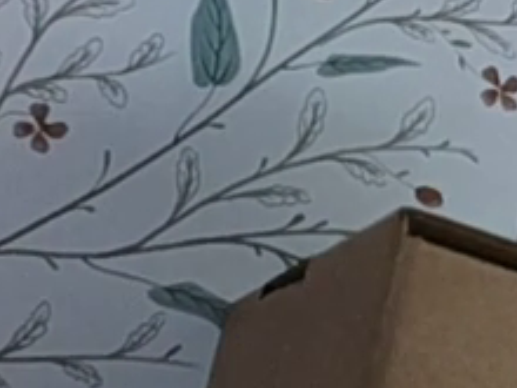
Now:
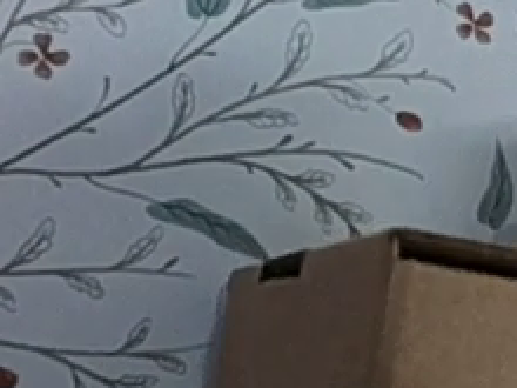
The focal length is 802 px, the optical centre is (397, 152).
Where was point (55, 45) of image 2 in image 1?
[52, 116]
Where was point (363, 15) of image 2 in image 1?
[381, 81]
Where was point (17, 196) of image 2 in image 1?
[11, 277]
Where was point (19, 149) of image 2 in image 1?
[14, 228]
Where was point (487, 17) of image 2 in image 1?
[514, 82]
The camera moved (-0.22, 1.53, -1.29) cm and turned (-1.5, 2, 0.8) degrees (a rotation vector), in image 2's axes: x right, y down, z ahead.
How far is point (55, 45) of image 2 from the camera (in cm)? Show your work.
Same point in image 1: (52, 116)
Lens distortion: too large to triangulate
Estimated depth: about 19.1 cm
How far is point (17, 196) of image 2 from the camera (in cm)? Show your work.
Same point in image 1: (11, 277)
Lens distortion: too large to triangulate
Estimated depth: about 17.7 cm
